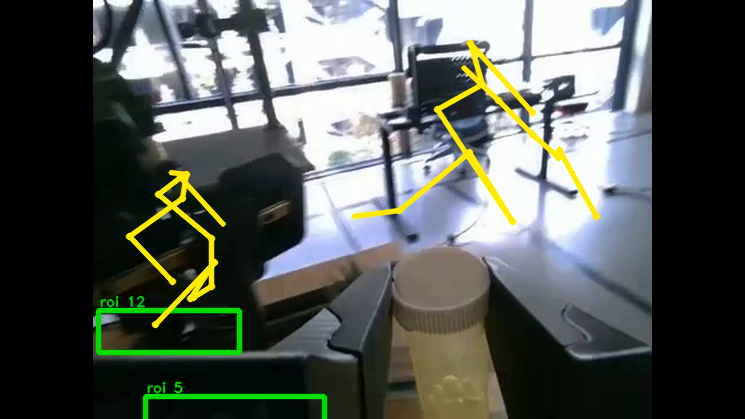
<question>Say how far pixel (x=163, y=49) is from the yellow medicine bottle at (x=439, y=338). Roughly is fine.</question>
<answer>Straight line: 3.6 metres.</answer>
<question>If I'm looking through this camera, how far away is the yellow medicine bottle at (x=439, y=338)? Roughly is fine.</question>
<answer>Roughly 0.1 metres from the viewpoint.</answer>
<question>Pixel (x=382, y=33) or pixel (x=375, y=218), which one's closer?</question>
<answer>It looks like pixel (x=375, y=218) is nearer.</answer>
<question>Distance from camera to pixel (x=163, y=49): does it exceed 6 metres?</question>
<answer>No.</answer>
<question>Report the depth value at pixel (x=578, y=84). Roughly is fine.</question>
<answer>About 2.4 metres from the camera.</answer>
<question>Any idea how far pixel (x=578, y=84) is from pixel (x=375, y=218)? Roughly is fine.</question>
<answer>Around 1.6 metres, point to point.</answer>
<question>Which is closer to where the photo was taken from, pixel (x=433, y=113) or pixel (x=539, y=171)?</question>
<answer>Pixel (x=433, y=113) is in front.</answer>
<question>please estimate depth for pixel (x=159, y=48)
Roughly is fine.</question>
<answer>Looks like 3.0 metres.</answer>
